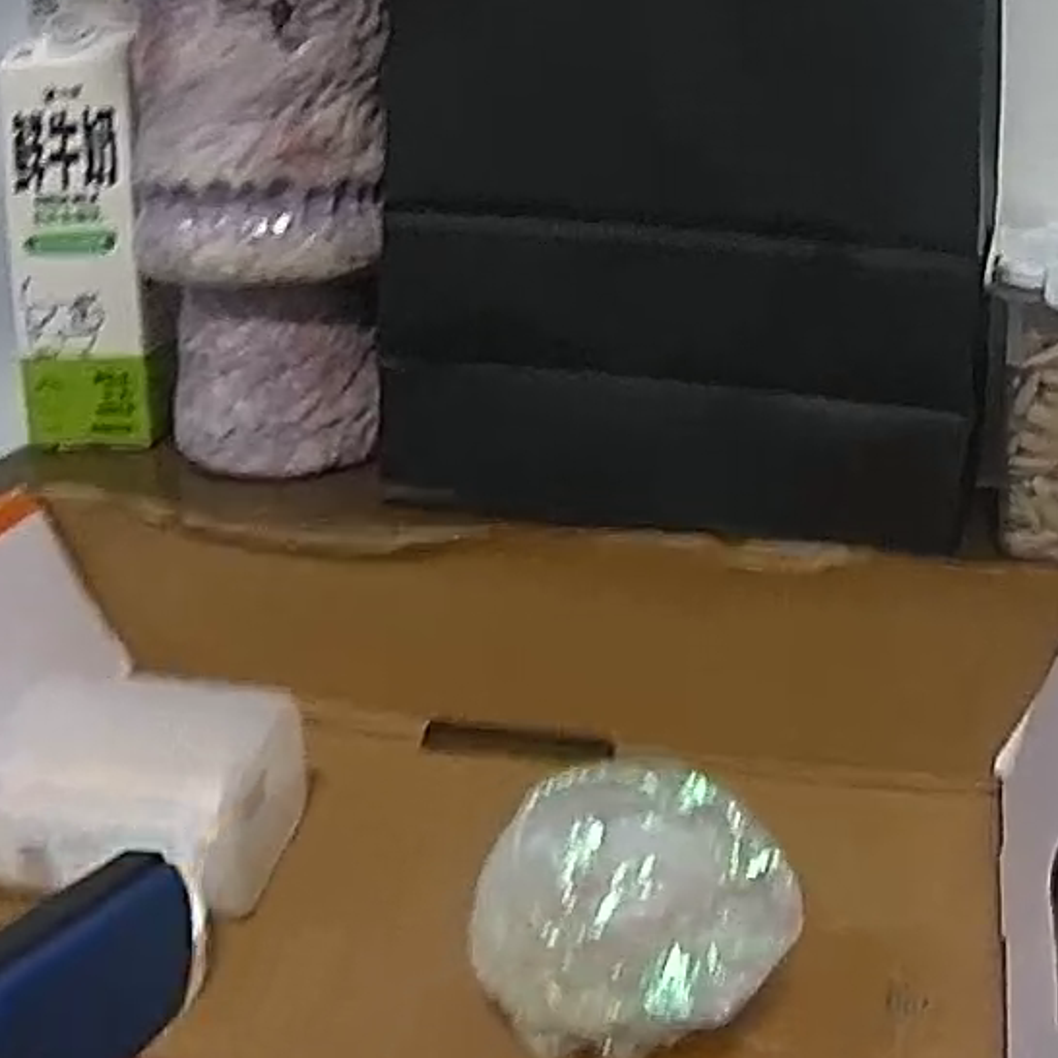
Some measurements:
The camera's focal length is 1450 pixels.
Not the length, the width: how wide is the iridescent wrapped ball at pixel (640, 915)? Maybe 6.6 centimetres.
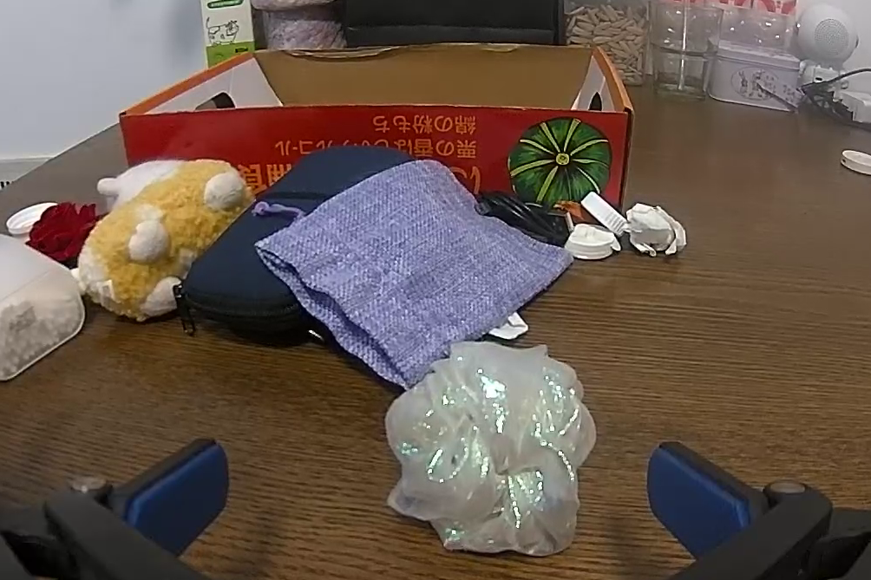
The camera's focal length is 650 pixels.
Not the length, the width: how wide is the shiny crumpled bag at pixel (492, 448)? Maybe 5.8 centimetres.
